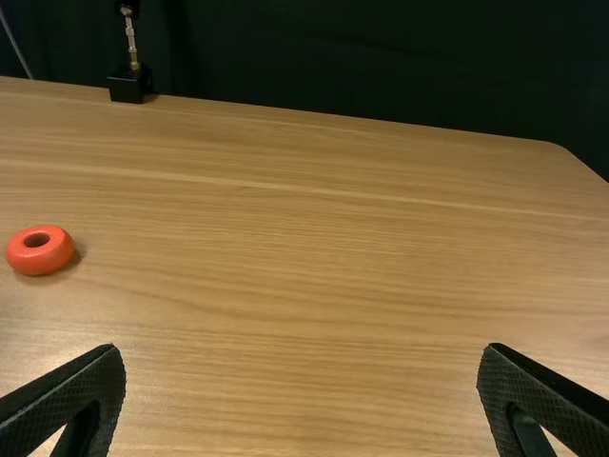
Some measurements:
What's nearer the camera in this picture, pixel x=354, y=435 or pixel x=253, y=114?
Pixel x=354, y=435.

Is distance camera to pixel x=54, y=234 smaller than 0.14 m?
No.

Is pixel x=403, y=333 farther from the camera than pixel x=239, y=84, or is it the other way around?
It's pixel x=239, y=84.

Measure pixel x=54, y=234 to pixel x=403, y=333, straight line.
Roughly 0.279 m.

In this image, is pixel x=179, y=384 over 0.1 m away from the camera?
Yes.

